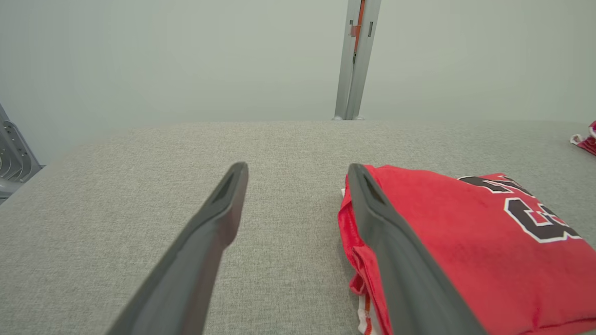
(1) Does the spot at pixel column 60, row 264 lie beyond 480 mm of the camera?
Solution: Nope
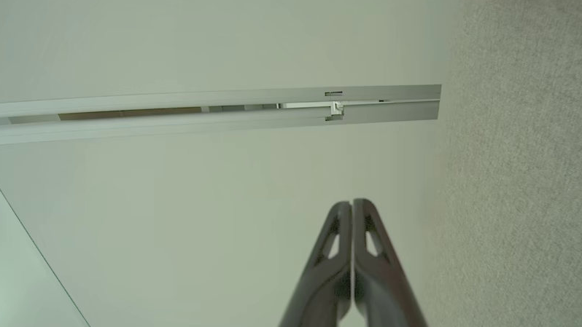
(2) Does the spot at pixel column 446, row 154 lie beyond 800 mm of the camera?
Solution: Nope
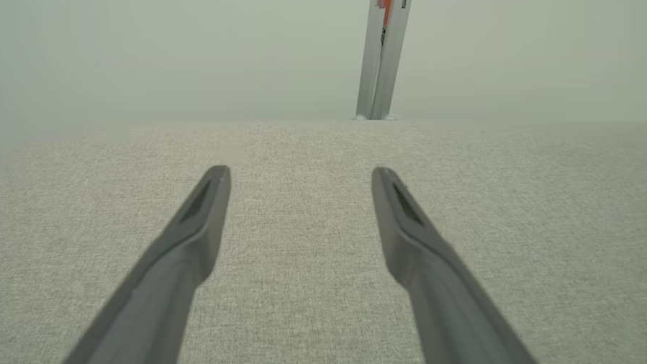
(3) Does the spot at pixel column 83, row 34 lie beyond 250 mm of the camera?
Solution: Yep
